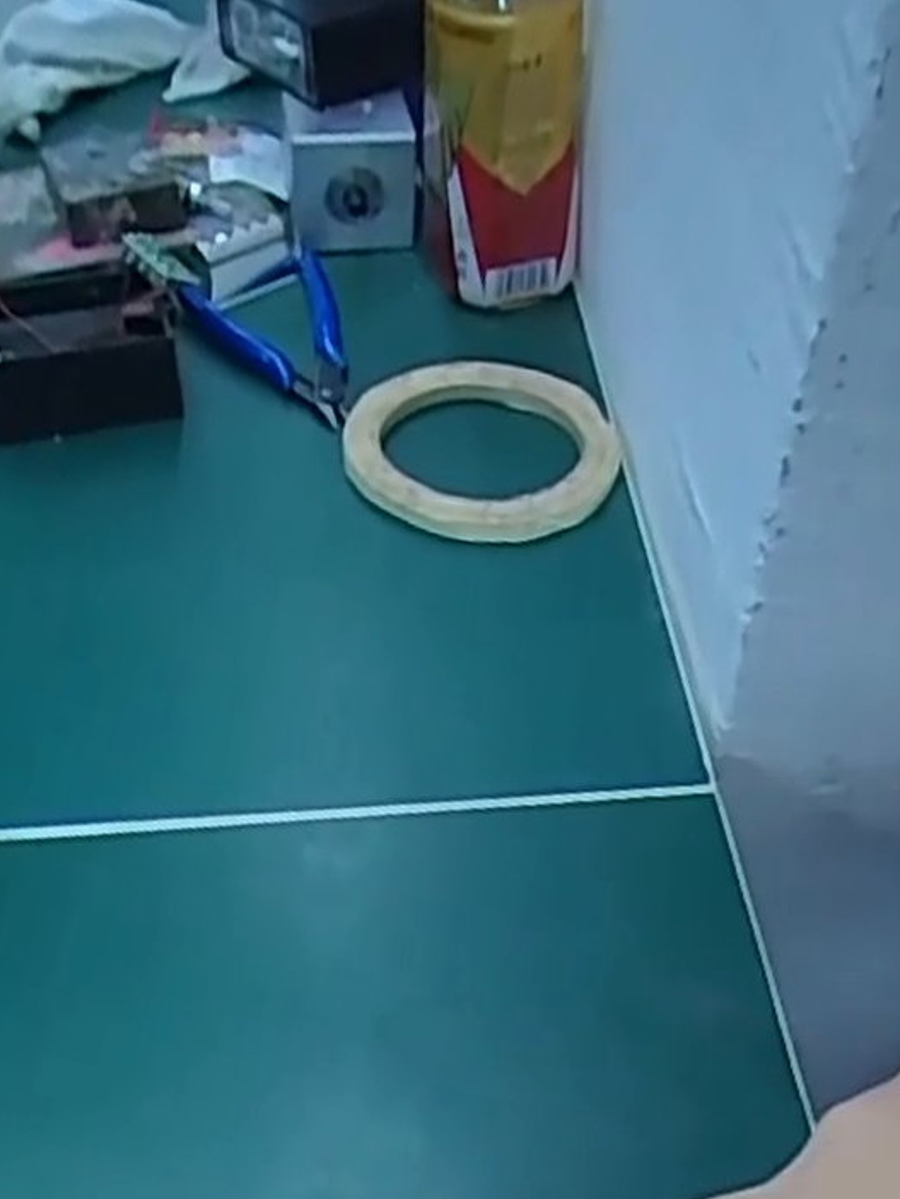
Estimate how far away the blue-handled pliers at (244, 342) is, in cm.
63.0
